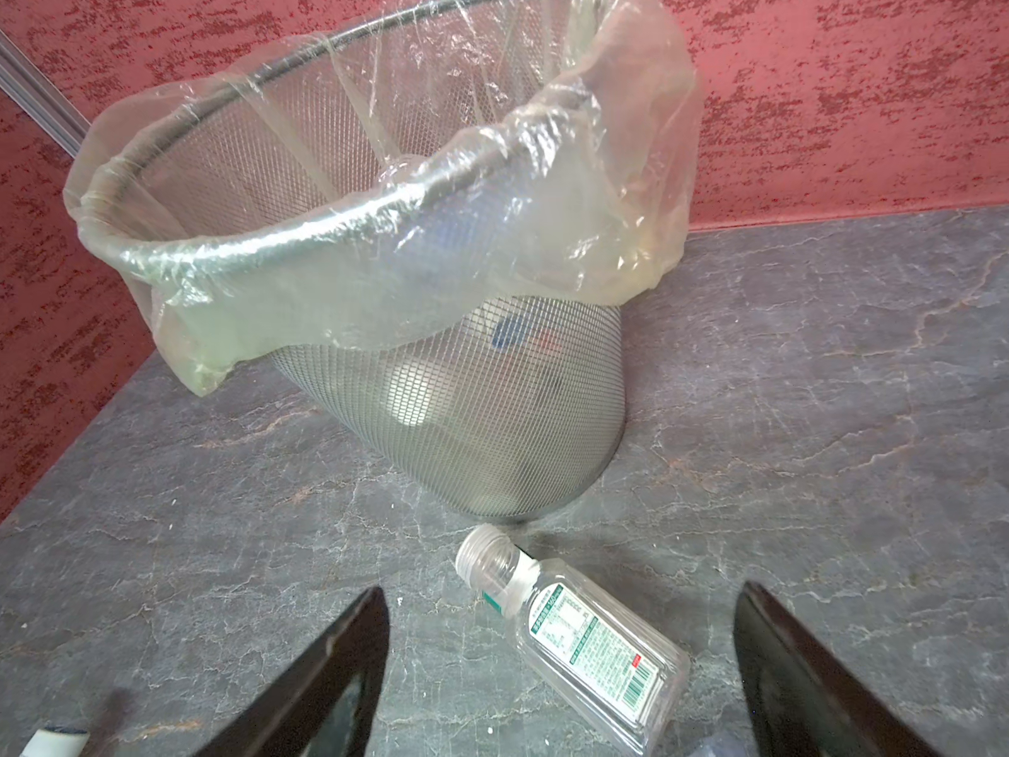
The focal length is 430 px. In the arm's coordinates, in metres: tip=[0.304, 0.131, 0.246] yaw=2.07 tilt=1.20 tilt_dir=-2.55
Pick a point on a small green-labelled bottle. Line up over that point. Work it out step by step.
Small green-labelled bottle: at (603, 658)
Going straight down, the gripper lands at: (634, 697)
Offset right in the image ≈ -0.015 m
Offset up in the image ≈ 0.017 m
Image right, in the arm's axes = (cos(yaw), sin(yaw)) = (cos(2.07), sin(2.07)) = (-0.479, 0.878)
Image up, in the arm's axes = (-sin(yaw), cos(yaw)) = (-0.878, -0.479)
Move = offset right × image right + offset up × image up = -0.015 × (-0.479, 0.878) + 0.017 × (-0.878, -0.479) = (-0.008, -0.021) m
Goal = tip + move = (0.304, 0.131) + (-0.008, -0.021) = (0.296, 0.110) m
Distance to move = √((-0.008)² + (-0.021)²) = 0.022 m
Lined up already (within 0.02 m)? 0.022 ≥ 0.02, so no
